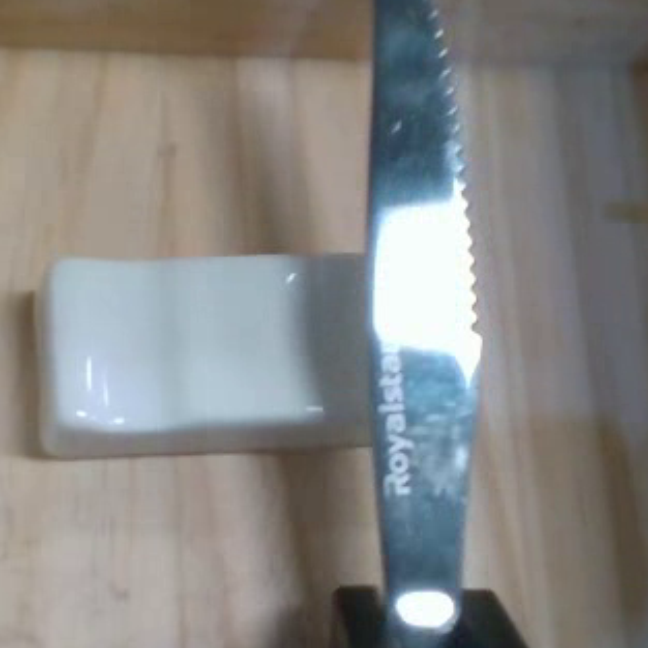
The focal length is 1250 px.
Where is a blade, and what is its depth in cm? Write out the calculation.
Pixel: (423, 284)
Endpoints: (374, 361), (480, 357)
Span in the image = sqrt((480 - 374)^2 + (361 - 357)^2) = 106 px
Real span: about 1.5 cm
Distance from the camera = focal length * real span / span in the image = 1250 * 1.5 / 106 = 17.7 cm
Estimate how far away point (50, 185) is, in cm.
23.8
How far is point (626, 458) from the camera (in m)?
0.24
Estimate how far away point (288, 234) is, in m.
0.24
